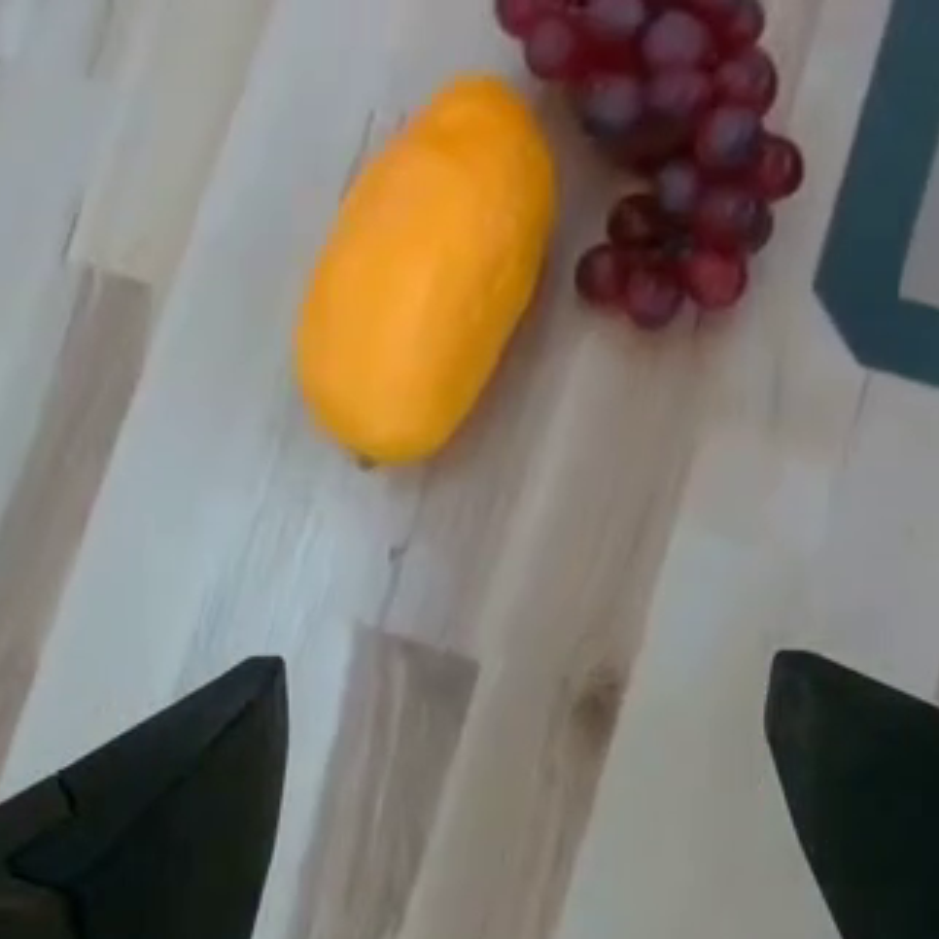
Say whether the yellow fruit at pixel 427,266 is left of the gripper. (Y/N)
Y

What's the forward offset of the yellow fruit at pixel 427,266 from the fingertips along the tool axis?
16.8 cm from the fingertips.

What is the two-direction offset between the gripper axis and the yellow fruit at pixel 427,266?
It's 1.4 cm left and 3.6 cm up.

